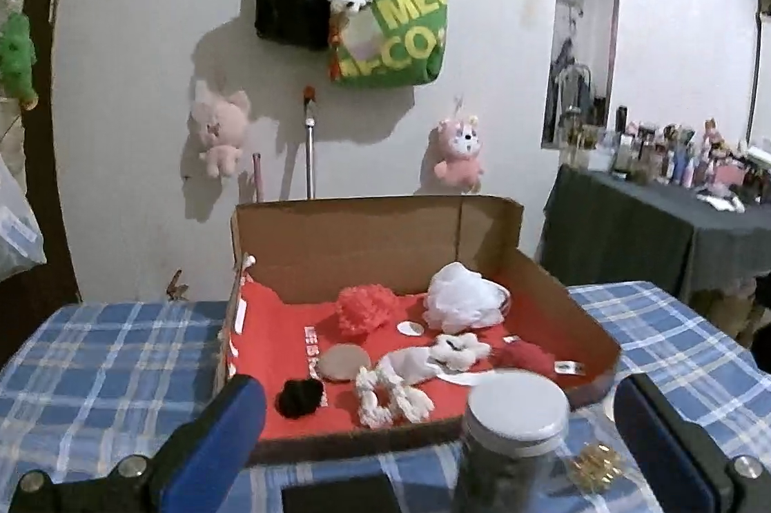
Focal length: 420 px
Input: Which image half, right or left, should the arm drop a lid in so it is on the other side from the grey-lidded jar?
Output: Left.
Input: So that the arms' paths don't cross, which object should the right-hand arm in the image handle, the black scrunchie or the white puff at (462, 304)?
Output: The white puff.
Input: With a gradient filter shading the lower part of the frame, which of the white puff at (462, 304) or the black scrunchie receives heavier shading?
Output: The black scrunchie.
Input: Turned a quarter turn counterclockwise, would the black scrunchie sit above the white puff at (462, 304) in the picture?
Output: No.
Input: In a horizontally flipped, selfie-style version of this photo, is the grey-lidded jar on the left or right?
Output: Left.
Input: Would the grey-lidded jar lead if the grey-lidded jar and the red puff at (364, 309) got reeled in toward the camera together?
Output: Yes.
